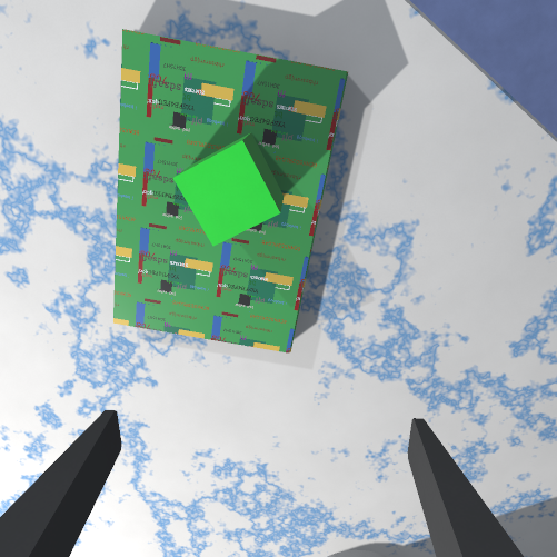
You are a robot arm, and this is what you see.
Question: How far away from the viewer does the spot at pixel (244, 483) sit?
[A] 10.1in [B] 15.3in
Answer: [B]

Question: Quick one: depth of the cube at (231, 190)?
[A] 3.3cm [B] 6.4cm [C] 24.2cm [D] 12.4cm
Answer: [C]

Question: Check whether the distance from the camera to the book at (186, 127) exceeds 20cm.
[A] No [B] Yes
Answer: [B]

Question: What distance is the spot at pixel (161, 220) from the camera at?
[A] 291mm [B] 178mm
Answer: [A]

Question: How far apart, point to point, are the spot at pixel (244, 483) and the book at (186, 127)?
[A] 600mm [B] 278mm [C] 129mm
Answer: [B]

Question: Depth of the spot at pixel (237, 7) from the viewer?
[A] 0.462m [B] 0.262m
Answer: [B]

